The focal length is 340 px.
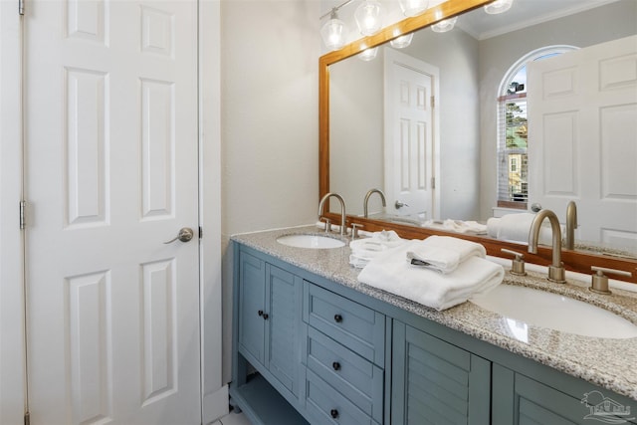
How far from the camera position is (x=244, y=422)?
5.58 ft

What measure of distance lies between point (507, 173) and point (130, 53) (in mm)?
1613

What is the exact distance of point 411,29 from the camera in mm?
1563

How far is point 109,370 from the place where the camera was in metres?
1.42

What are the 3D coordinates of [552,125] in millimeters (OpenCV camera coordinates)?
(816, -301, 1170)

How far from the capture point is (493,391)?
0.75 metres

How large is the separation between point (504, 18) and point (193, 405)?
2.19 meters

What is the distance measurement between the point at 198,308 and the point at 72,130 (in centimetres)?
94

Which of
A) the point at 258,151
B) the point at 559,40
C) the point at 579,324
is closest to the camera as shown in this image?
the point at 579,324

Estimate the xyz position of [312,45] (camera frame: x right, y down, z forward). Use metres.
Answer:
(-0.04, -1.03, 2.07)

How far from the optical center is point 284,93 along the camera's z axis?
6.42 ft

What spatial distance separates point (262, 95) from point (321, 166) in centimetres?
55

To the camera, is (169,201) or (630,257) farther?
(169,201)

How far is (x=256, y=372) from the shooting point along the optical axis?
1.91 metres

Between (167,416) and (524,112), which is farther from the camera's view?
(167,416)

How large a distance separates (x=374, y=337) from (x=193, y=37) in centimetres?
153

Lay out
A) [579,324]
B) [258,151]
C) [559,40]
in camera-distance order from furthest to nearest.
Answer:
1. [258,151]
2. [559,40]
3. [579,324]

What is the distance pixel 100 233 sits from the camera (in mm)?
1385

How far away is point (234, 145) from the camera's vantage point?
1.77 meters

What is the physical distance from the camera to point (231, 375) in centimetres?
179

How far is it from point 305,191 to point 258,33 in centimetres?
92

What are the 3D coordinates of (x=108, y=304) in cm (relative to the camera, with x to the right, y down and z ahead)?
(-89, 39, 142)
